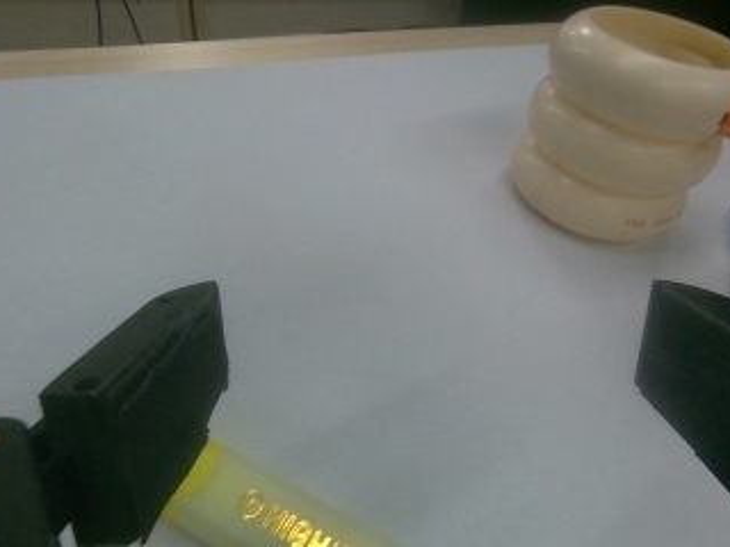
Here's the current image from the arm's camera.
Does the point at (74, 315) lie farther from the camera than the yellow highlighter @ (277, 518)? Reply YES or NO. YES
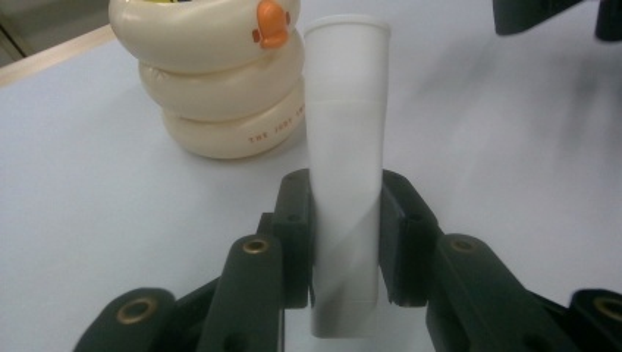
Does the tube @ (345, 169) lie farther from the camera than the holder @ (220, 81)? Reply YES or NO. NO
